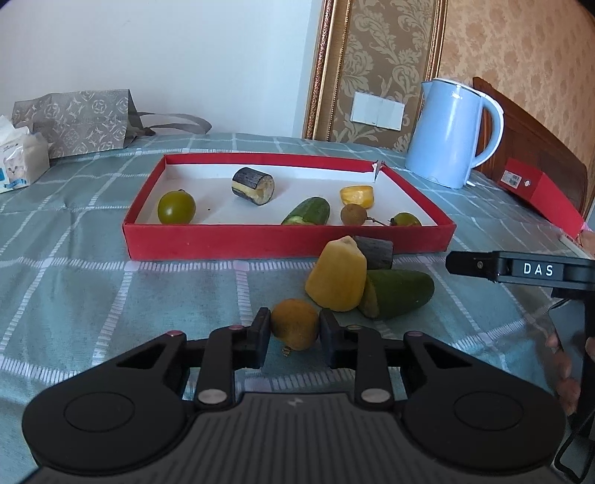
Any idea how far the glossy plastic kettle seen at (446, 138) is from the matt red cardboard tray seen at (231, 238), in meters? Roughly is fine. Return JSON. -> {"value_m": 0.52}
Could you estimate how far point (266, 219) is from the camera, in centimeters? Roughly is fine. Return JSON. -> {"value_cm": 28}
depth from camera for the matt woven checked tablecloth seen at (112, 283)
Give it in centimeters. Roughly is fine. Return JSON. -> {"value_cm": 17}
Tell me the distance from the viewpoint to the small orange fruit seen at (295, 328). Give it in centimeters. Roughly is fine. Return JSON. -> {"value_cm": 14}
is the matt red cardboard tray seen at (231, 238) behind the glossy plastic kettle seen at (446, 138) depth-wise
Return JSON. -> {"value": false}
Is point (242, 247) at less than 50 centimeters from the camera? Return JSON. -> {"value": true}
